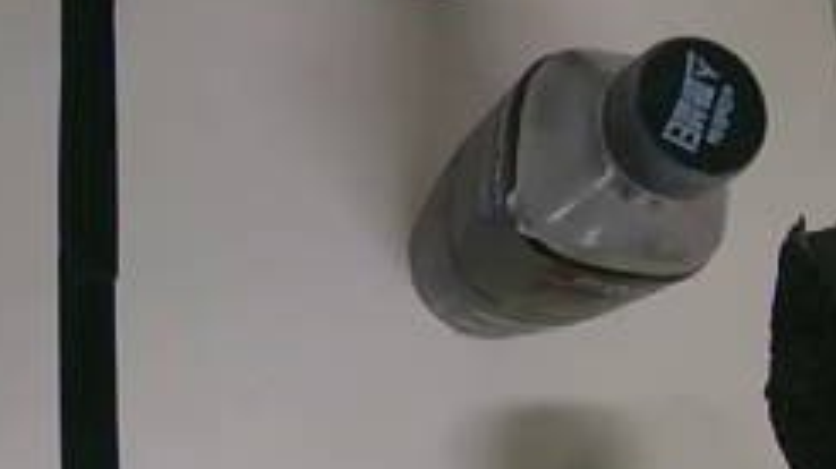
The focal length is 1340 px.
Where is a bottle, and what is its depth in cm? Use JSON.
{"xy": [582, 202], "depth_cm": 36.3}
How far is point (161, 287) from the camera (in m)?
0.454
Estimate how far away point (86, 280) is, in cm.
44.8
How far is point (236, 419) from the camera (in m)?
0.448
